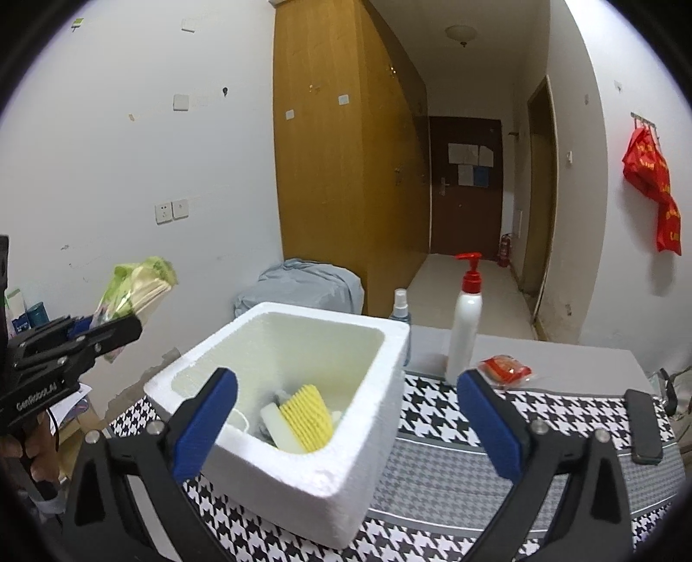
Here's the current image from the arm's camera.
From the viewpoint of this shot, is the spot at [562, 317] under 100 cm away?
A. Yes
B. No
B.
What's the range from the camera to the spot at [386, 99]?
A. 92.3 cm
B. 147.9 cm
B.
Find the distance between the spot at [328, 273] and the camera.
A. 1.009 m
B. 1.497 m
B.
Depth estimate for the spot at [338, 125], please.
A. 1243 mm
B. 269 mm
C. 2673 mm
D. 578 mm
A.
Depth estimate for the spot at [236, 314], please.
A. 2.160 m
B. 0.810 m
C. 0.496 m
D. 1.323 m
D.
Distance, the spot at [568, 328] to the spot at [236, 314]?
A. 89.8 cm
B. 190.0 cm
B.
